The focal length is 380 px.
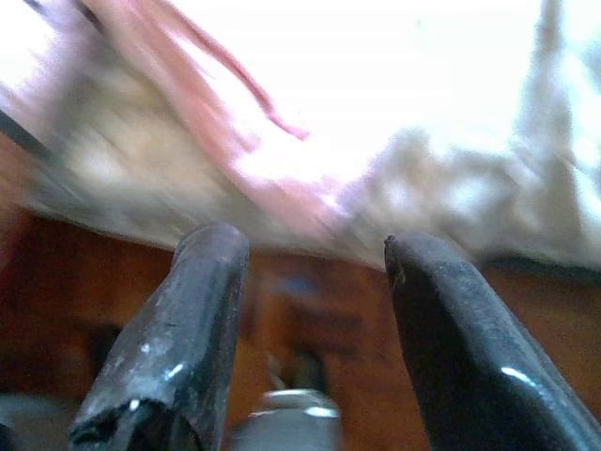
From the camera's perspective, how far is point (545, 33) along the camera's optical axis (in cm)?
22.6

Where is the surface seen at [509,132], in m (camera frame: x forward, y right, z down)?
(0.238, 0.137, -0.057)

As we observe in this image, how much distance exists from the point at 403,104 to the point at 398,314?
0.185m

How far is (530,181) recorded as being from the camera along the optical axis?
0.827 ft

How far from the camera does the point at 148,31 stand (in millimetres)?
203

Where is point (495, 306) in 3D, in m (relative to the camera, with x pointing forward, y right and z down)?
(0.062, 0.033, 0.014)

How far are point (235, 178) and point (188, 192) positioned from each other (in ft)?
0.205

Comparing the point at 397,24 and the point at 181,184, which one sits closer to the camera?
the point at 397,24

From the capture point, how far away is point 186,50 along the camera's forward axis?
19.9cm

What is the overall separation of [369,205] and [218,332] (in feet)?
0.722

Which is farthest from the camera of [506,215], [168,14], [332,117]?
[506,215]

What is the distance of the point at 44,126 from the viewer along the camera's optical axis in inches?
9.32

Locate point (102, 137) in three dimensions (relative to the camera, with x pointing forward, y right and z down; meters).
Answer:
(0.261, -0.136, -0.059)

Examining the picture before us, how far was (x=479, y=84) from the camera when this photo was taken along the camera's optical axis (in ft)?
0.770

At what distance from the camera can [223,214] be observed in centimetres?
30.7

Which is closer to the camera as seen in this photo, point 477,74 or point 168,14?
point 168,14

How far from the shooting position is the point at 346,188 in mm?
249

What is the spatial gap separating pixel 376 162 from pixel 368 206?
0.035 meters

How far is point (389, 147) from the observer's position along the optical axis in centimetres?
24.7

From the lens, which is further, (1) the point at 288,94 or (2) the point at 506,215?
(2) the point at 506,215

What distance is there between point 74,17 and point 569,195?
339 millimetres

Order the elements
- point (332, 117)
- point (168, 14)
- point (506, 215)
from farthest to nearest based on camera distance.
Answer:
point (506, 215) > point (332, 117) > point (168, 14)

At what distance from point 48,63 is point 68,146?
2.21 inches
